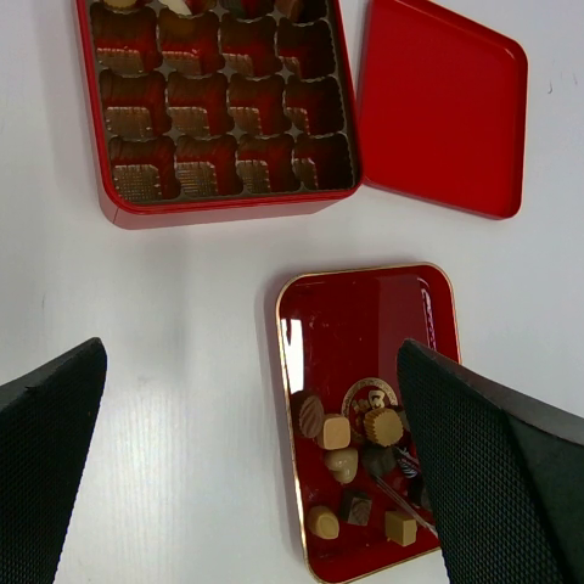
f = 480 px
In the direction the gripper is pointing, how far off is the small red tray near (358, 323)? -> about 154 mm
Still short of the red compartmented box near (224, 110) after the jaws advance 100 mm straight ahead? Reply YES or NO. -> YES
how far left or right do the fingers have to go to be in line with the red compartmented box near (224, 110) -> left by 22 mm
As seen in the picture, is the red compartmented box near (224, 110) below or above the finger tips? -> above
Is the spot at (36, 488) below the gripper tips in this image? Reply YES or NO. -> YES
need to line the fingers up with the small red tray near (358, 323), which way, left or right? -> right
